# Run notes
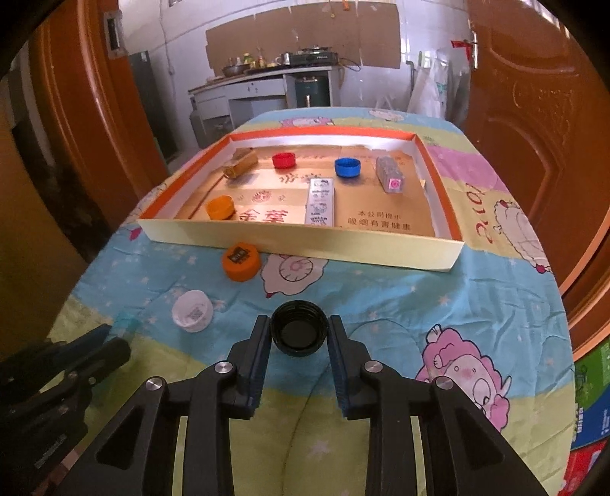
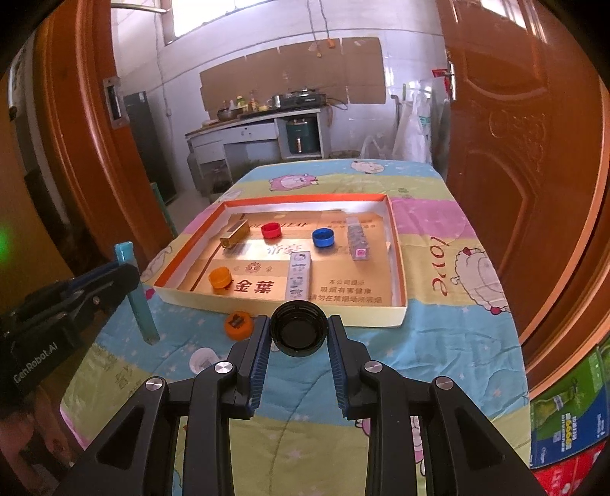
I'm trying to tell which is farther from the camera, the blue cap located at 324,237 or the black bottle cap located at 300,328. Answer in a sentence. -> In this photo, of the blue cap located at 324,237 and the black bottle cap located at 300,328, the more distant one is the blue cap.
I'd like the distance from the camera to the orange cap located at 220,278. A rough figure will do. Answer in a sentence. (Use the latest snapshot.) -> The orange cap located at 220,278 has a depth from the camera of 29 cm.
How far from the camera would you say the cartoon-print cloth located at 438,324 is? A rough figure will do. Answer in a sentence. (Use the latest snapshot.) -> The cartoon-print cloth located at 438,324 sits 20 cm from the camera.
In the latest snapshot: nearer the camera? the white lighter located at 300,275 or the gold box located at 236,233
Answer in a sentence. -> Between the gold box located at 236,233 and the white lighter located at 300,275, the nearer to the camera turns out to be the white lighter.
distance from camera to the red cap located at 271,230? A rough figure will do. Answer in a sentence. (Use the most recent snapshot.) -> The camera sees the red cap located at 271,230 at a depth of 35 cm.
